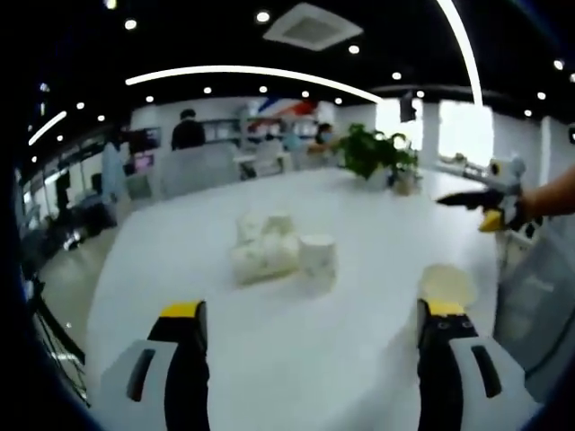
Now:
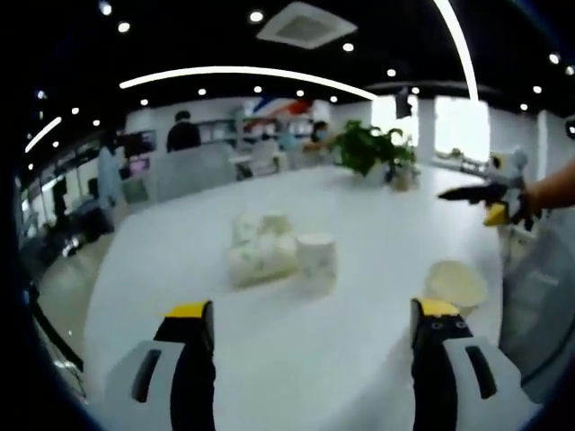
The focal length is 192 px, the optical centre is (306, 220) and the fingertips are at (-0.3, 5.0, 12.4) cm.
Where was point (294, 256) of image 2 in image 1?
[296, 256]
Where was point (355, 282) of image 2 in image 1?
[354, 282]
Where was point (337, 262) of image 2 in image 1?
[337, 263]
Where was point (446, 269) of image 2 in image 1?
[440, 273]
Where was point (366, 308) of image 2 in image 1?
[364, 308]
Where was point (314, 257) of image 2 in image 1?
[316, 257]
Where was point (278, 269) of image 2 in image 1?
[281, 268]
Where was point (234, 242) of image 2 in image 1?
[239, 241]
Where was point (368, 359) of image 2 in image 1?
[368, 359]
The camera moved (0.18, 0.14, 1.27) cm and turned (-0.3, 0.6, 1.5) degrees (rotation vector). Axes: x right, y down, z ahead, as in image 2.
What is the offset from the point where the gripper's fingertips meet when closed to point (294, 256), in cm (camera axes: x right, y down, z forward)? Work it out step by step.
Match in image 1: (296, 256)
Lens distortion: small
Without the rotation = (296, 256) rotated by (0.3, -0.6, -1.5) degrees = (295, 255)
Parallax in x = 295 − 294 = 1 px, too small to triangulate
Depth ≈ 29.4 cm
Right of the camera = (x − centre x) × depth / focal length = (294 − 306) × 29.4 / 192 = -1.8 cm
Down from the camera = (y − centre y) × depth / focal length = (256 − 220) × 29.4 / 192 = 5.5 cm
Offset = (right, down, depth) − fingertips = (-1.8, 5.5, 29.4) − (-0.3, 5.0, 12.4) = (-1.5, 0.5, 17.0) cm
Between the fingers? no
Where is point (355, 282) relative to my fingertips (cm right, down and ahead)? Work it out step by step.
Match in image 1: (354, 282)
Lens distortion: small
Without the rotation = (354, 282) rotated by (0.3, -0.6, -1.5) degrees = (353, 279)
Parallax in y = 279 − 282 = -3 px, too small to triangulate
Depth ≈ 28.1 cm
Right of the camera ≈ 7.6 cm
Down from the camera ≈ 9.6 cm
Offset = (right, down, depth) − fingertips = (7.6, 9.6, 28.1) − (-0.3, 5.0, 12.4) = (7.9, 4.6, 15.7) cm
Between the fingers? no
